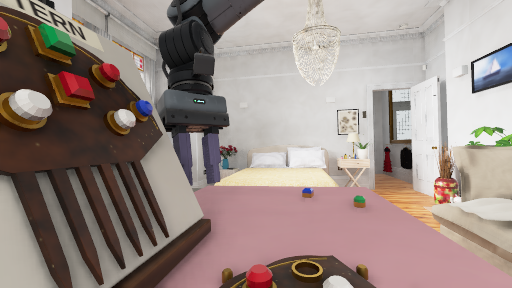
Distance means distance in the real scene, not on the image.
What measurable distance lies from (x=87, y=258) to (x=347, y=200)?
364mm

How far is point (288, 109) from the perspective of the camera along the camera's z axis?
4.801 meters

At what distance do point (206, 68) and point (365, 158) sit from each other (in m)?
4.280

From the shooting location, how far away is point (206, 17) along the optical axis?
0.380 m

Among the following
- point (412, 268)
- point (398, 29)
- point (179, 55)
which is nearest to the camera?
point (412, 268)

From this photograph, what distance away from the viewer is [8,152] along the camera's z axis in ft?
0.362

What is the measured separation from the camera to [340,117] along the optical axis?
4596 millimetres

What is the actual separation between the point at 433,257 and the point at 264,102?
4.813 meters

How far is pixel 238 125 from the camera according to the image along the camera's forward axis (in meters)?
5.001

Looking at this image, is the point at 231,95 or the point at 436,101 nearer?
the point at 436,101

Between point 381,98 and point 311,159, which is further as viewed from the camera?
point 381,98

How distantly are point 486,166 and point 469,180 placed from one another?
0.142 m

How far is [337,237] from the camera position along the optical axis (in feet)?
0.767

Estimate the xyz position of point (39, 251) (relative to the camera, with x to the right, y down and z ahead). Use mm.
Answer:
(-103, 51, 107)

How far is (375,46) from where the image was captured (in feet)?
14.737

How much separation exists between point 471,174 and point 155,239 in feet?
7.367

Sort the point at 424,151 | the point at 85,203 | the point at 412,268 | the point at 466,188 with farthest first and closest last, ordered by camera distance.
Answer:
the point at 424,151
the point at 466,188
the point at 412,268
the point at 85,203

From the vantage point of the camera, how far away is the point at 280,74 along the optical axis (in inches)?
190.02

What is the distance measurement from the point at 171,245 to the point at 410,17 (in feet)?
16.752

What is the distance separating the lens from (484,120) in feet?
8.803

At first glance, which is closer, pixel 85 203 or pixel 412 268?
pixel 85 203

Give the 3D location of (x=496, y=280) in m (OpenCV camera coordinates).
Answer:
(0.168, 0.095, 0.156)

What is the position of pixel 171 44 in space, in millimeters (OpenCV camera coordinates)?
(-126, -148, 333)
